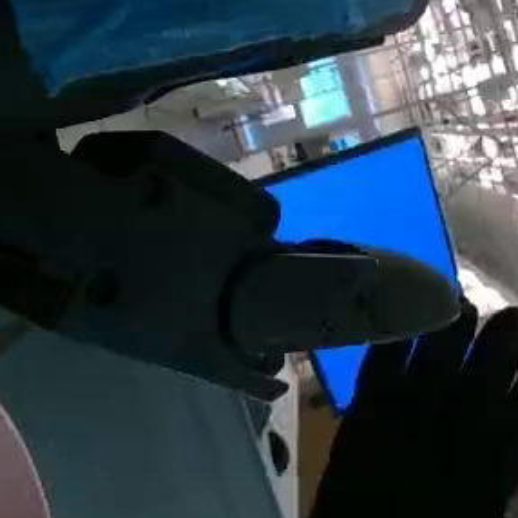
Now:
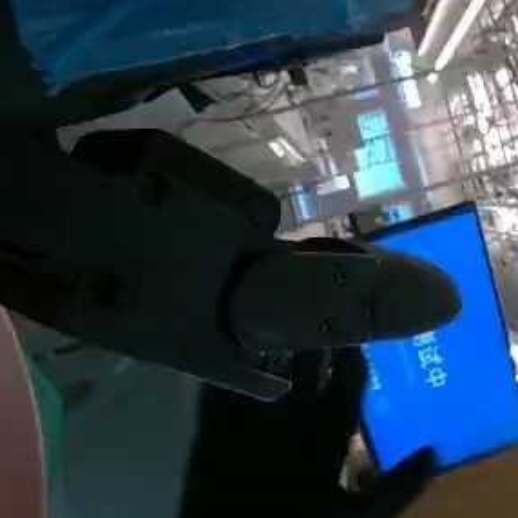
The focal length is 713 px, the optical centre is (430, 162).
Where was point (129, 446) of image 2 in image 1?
[70, 385]
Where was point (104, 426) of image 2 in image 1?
[42, 366]
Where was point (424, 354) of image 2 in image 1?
hidden
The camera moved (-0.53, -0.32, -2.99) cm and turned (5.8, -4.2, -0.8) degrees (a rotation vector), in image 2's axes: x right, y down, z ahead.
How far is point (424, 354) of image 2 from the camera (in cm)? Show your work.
Match in image 1: hidden, so can't triangulate
Depth ≈ 151.4 cm
